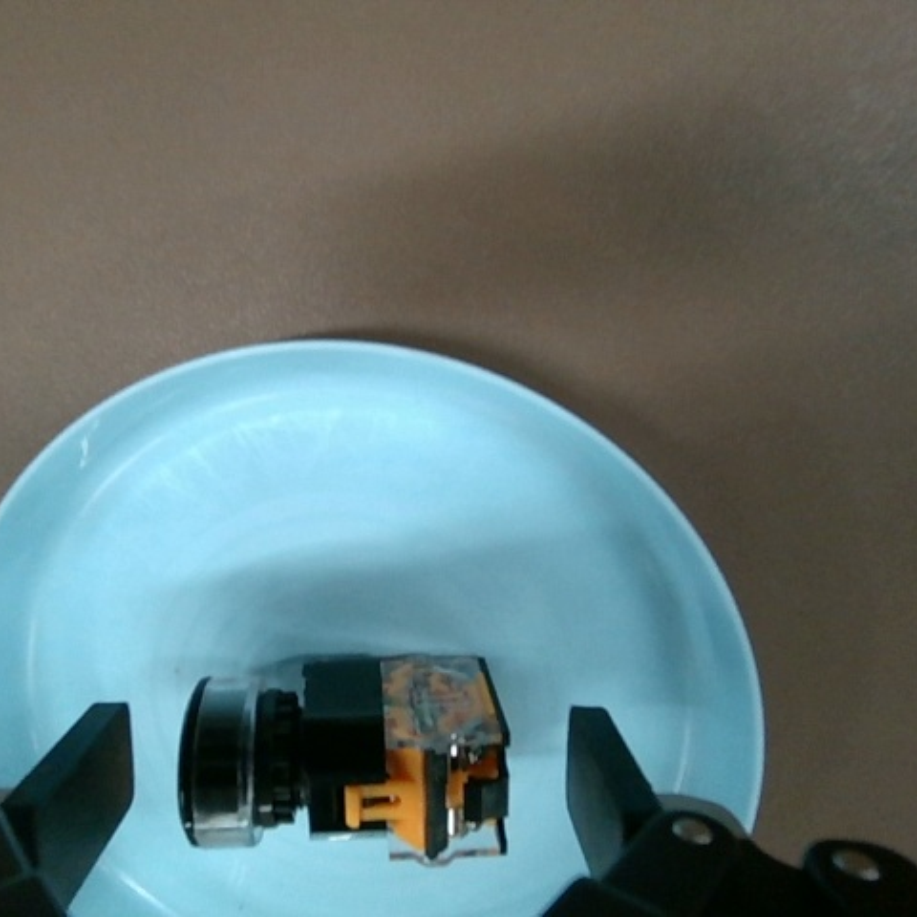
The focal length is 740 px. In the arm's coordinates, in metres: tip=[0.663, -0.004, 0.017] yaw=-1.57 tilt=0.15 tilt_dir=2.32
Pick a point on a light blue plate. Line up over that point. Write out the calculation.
Light blue plate: pixel (268, 505)
Where the gripper would land: (349, 746)
Error right in the image ≈ -0.019 m
Error up in the image ≈ 0.052 m
Image right, in the arm's axes = (cos(yaw), sin(yaw)) = (cos(-1.57), sin(-1.57)) = (0.001, -1.000)
Image up, in the arm's axes = (-sin(yaw), cos(yaw)) = (1.000, 0.001)
Move = error right · image right + error up · image up = -0.019 · (0.001, -1.000) + 0.052 · (1.000, 0.001) = (0.052, 0.019) m
Goal = tip + move = (0.663, -0.004) + (0.052, 0.019) = (0.715, 0.015) m
Distance to move = √(0.052² + 0.019²) = 0.055 m
Lined up before moving (within 0.02 m)? 0.055 ≥ 0.02, so no
